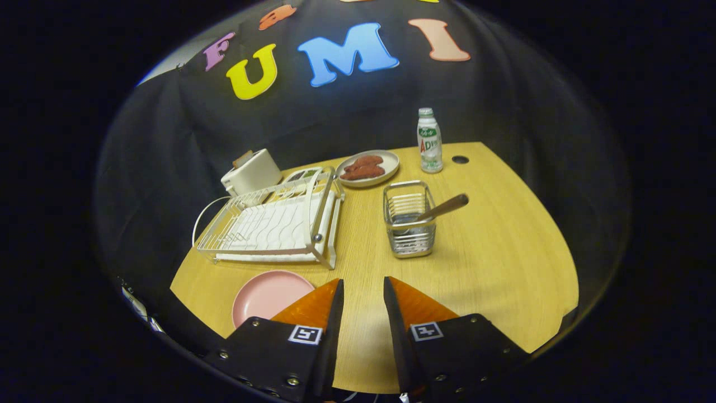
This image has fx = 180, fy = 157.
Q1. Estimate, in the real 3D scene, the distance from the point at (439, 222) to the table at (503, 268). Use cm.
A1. Around 16.0 cm.

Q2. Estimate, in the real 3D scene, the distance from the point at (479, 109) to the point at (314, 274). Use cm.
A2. Around 78.9 cm.

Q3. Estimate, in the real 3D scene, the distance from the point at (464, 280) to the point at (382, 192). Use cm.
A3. Around 31.1 cm.

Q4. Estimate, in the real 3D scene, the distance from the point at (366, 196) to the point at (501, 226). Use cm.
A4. Around 32.5 cm.

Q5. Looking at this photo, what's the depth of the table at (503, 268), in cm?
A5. Around 20.4 cm.

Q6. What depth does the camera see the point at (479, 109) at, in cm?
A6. Around 48.5 cm.

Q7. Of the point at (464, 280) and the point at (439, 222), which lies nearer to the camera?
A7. The point at (464, 280).

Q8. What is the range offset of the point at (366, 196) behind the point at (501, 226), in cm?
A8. Around 19.4 cm.

